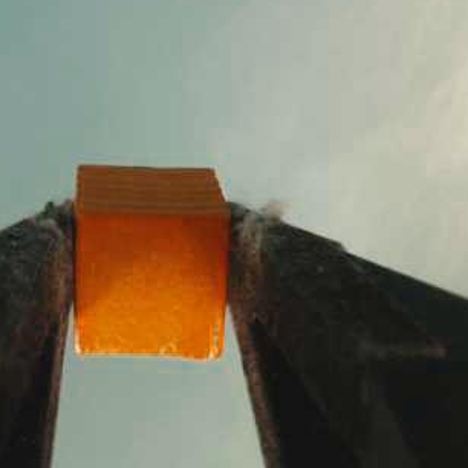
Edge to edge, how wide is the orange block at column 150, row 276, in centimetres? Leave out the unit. 2.2
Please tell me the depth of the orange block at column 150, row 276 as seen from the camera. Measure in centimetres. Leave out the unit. 14.2
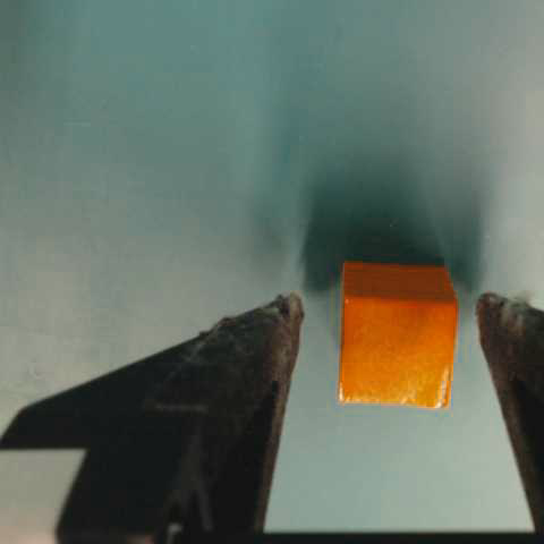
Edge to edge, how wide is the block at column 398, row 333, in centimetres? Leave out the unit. 2.5
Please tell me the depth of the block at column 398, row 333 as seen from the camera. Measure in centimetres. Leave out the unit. 15.6
